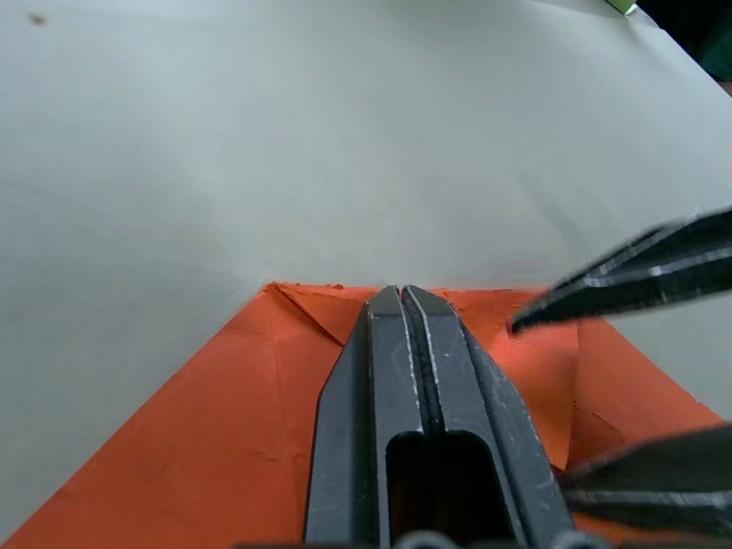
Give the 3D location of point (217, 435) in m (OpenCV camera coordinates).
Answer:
(-0.025, 0.027, 0.074)

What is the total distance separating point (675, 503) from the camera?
7.9 centimetres

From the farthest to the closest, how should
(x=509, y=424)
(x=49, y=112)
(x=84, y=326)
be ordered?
(x=49, y=112)
(x=84, y=326)
(x=509, y=424)

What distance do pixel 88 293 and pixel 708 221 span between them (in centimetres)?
13.6

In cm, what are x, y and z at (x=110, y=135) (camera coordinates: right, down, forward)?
(-6.1, -3.3, 10.6)

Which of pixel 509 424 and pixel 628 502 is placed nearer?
pixel 509 424

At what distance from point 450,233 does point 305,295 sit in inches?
2.20

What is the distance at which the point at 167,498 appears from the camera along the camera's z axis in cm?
6.7

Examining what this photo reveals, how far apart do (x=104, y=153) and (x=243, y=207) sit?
0.033 metres

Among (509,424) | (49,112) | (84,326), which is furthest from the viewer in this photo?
(49,112)

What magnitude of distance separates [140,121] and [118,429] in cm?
7.6

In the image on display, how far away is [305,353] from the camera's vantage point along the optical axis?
0.088 m

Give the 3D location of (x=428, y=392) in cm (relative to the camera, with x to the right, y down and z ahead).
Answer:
(0.9, 1.7, 6.4)

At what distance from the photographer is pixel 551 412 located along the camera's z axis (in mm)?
104

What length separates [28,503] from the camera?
0.213 ft

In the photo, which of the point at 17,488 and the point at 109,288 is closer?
the point at 17,488

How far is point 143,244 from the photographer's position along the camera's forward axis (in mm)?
95

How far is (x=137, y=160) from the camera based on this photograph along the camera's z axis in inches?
4.15

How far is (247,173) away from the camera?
0.118 metres

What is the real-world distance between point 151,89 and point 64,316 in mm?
70

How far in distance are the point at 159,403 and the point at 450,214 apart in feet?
0.330

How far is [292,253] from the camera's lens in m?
0.110
